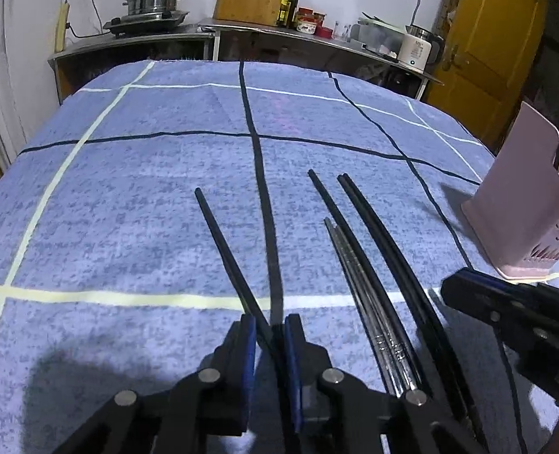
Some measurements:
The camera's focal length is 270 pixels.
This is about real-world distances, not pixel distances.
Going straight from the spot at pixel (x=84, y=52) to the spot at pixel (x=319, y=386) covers 1.427 m.
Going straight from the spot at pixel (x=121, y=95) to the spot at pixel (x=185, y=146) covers 0.171 m.
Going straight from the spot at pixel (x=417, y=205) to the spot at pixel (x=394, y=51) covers 1.382 m.
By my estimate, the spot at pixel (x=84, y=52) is 0.805 m from the camera.
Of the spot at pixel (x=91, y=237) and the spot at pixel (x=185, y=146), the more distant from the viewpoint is the spot at pixel (x=185, y=146).
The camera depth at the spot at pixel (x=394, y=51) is 1.133 m.
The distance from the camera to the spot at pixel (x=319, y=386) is 0.071 m.
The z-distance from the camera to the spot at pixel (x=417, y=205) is 0.221 m.
